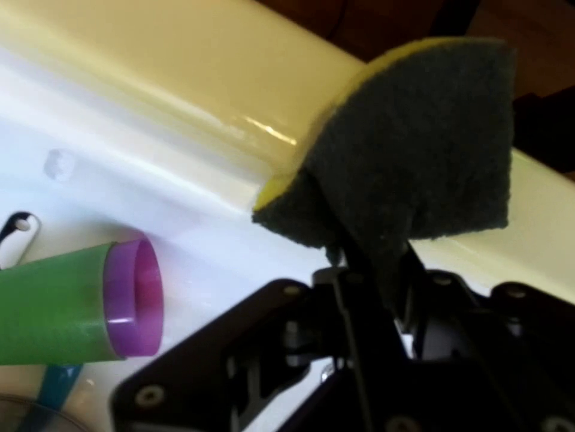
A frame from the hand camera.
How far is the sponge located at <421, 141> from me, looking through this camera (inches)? 4.8 inches
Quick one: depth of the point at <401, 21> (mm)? 1135 millimetres
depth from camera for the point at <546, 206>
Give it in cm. 18.4 centimetres
